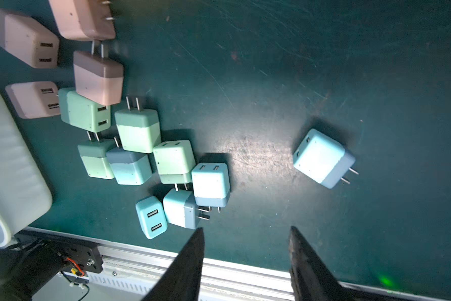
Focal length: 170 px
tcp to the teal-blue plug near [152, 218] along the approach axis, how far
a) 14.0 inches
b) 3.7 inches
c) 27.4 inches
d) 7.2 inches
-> b)
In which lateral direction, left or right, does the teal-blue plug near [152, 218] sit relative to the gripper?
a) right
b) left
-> b)
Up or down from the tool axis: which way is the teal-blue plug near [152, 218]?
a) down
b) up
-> a)
